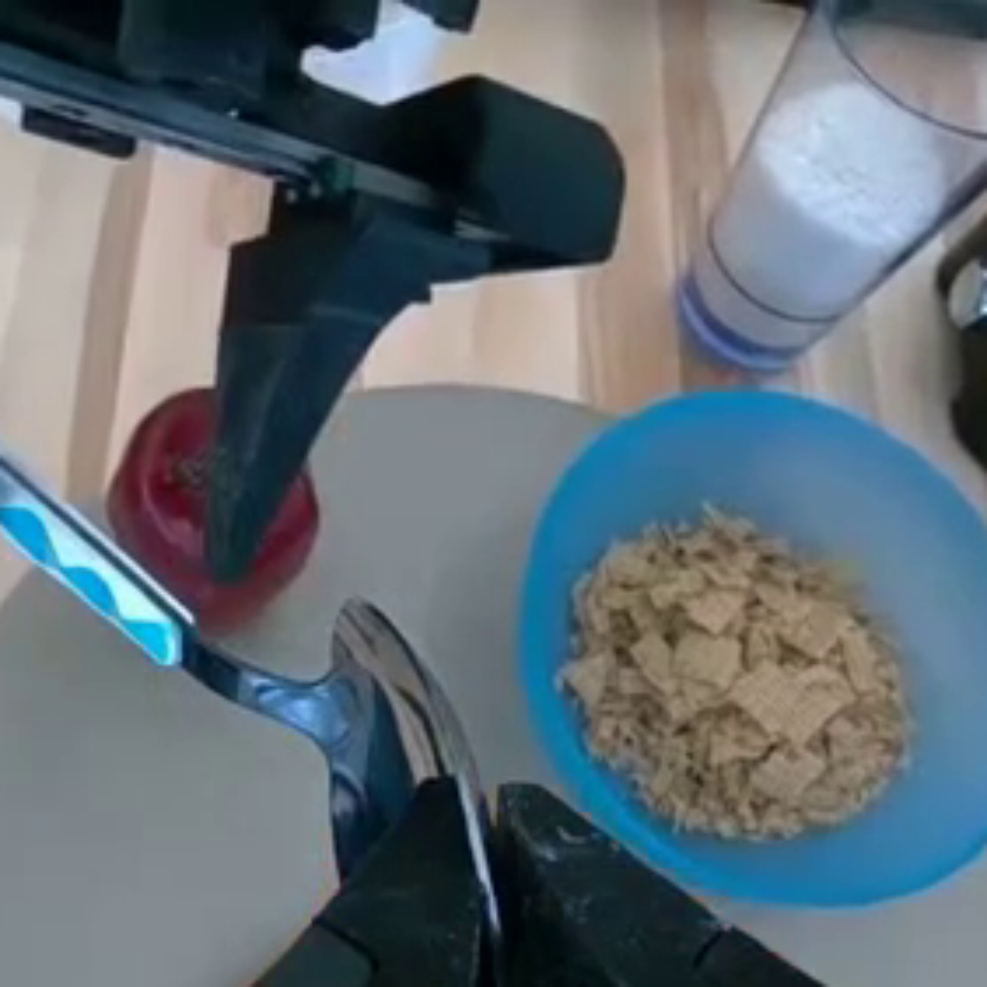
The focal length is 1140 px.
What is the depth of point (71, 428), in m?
0.417
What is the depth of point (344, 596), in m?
0.409
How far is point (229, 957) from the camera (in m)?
0.358
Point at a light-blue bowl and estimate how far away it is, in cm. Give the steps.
Location: (775, 456)
Endpoints: (782, 397), (782, 901)
Size in the image = 901 - 397 = 504 px
Actual size ≈ 16.9 cm
Depth = focal length · actual size / size in the image = 1140 · 16.9 / 504 = 38.2 cm
